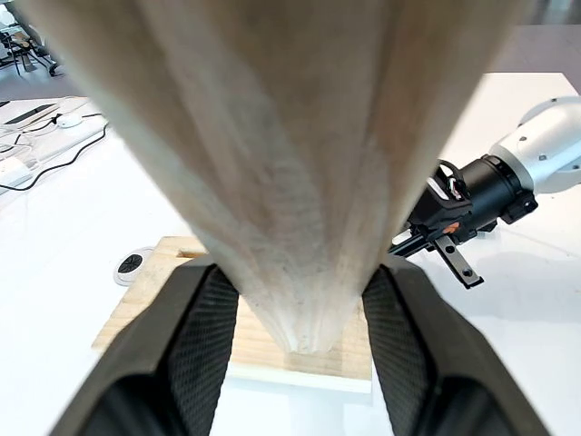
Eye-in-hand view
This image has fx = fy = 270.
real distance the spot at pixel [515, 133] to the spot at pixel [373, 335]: 22.2 centimeters.
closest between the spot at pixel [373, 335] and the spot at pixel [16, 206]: The spot at pixel [373, 335].
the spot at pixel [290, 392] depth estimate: 19.6 centimeters.
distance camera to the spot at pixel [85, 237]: 32.7 centimeters.
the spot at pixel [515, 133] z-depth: 20.9 centimeters.
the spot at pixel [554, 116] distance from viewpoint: 19.5 centimeters.
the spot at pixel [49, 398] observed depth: 21.0 centimeters.
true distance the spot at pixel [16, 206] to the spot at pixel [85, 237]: 16.7 centimeters.
